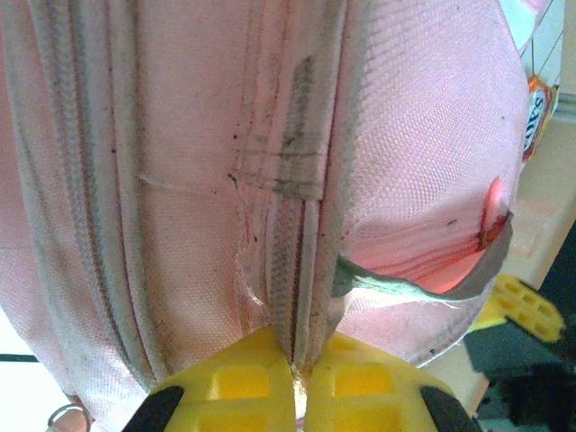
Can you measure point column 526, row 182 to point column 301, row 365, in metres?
The distance is about 0.824 metres.

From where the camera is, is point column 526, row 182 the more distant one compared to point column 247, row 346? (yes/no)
Yes

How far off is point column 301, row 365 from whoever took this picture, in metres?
Close to 0.073 metres.

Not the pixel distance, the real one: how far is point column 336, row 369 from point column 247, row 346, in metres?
Just about 0.020 metres.

